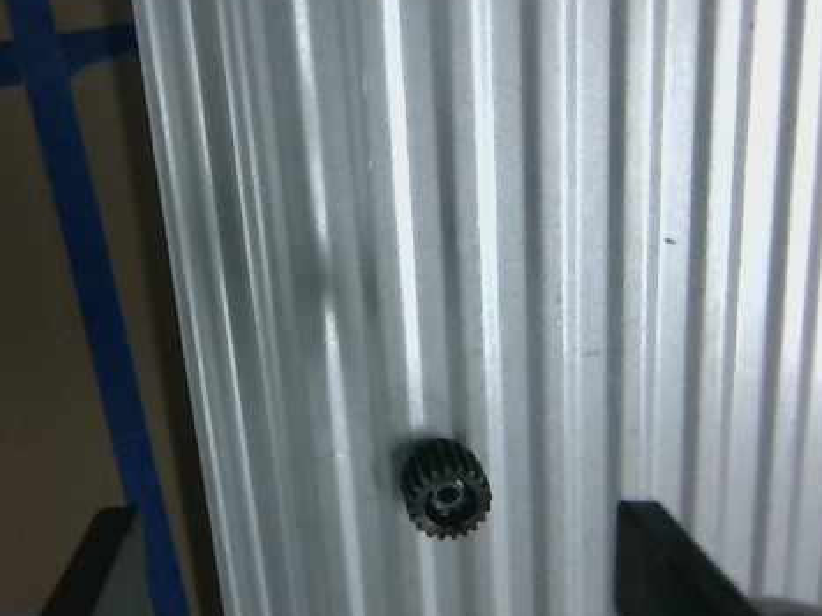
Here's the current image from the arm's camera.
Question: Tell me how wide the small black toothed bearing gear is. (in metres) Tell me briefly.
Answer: Around 0.021 metres across.

